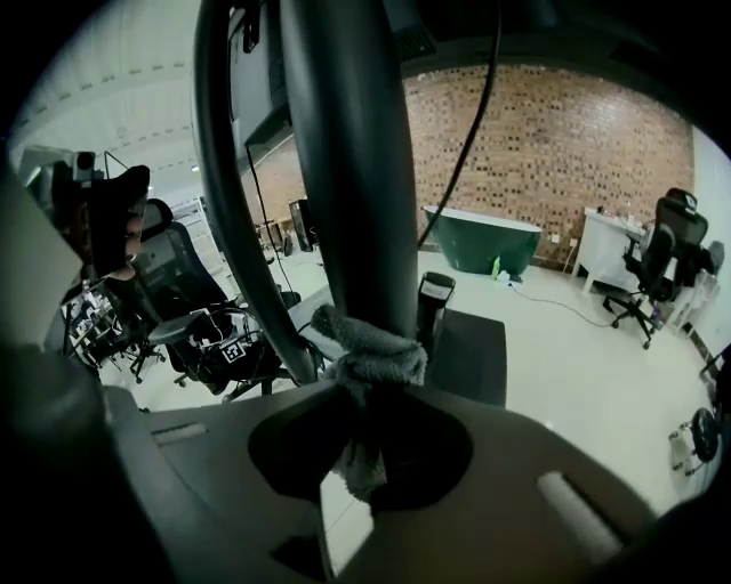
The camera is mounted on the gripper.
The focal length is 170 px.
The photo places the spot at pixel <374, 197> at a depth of 0.08 metres.
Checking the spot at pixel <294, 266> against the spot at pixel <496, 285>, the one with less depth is the spot at pixel <496, 285>.
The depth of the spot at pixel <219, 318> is 0.51 metres.
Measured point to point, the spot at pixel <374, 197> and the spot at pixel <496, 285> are 1.82 metres apart.
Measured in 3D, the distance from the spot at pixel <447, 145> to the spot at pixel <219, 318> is 2.60 metres.
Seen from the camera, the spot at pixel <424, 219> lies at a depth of 2.25 metres.
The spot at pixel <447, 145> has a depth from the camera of 1.58 metres.
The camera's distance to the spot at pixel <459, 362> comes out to 0.24 metres.
